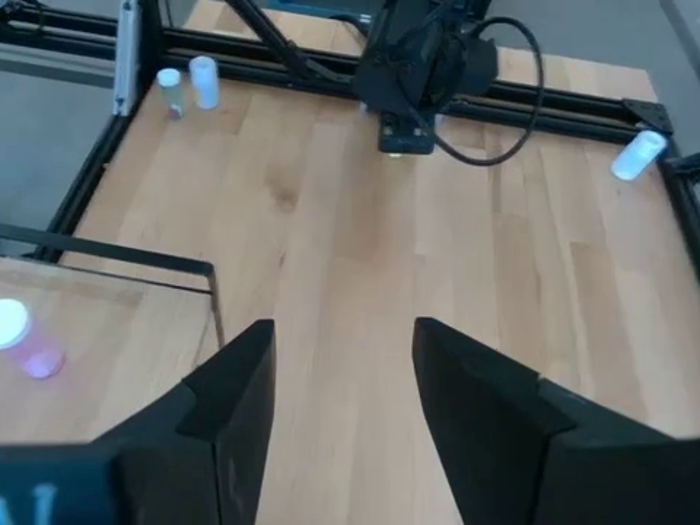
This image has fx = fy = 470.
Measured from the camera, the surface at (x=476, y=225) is 0.59m away.
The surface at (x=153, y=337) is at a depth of 0.30m.
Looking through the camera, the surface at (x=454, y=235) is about 0.57m away.
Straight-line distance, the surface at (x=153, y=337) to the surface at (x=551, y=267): 0.45m.
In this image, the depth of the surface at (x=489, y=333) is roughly 0.51m.
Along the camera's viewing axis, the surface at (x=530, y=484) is 0.07m out.
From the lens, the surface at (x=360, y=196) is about 0.58m away.
